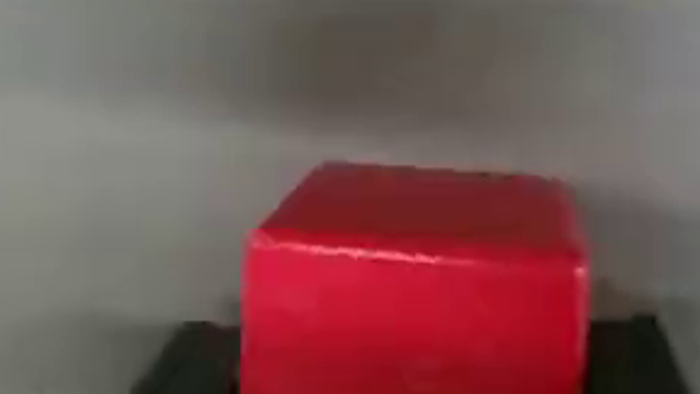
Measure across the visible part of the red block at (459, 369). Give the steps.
Real size: about 4.2 cm
Endpoints: (244, 355), (579, 378)
Size in pixels = sqrt((579 - 244)^2 + (378 - 355)^2) = 336 px
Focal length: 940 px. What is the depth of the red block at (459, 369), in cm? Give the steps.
Distance from the camera = focal length * real size / size in pixels = 940 * 4.2 / 336 = 11.8 cm
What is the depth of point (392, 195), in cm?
14.6
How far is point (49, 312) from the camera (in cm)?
17.6
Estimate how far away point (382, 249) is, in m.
0.118
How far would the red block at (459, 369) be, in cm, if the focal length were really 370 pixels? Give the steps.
Distance from the camera = focal length * real size / size in pixels = 370 * 4.2 / 336 = 4.6 cm
